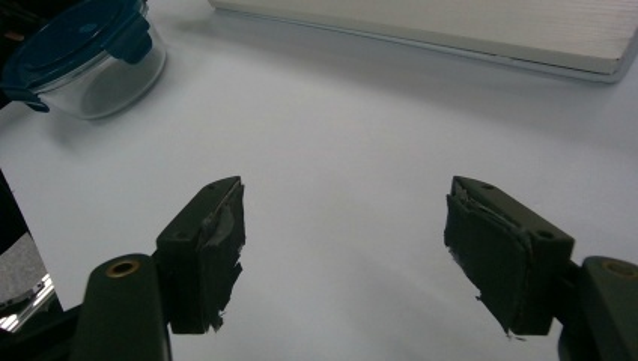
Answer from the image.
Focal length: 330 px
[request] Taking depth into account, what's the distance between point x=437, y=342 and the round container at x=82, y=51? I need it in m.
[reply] 0.345 meters
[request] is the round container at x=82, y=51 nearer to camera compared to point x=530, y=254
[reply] No
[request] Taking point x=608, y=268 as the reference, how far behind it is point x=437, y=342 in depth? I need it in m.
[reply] 0.074 meters
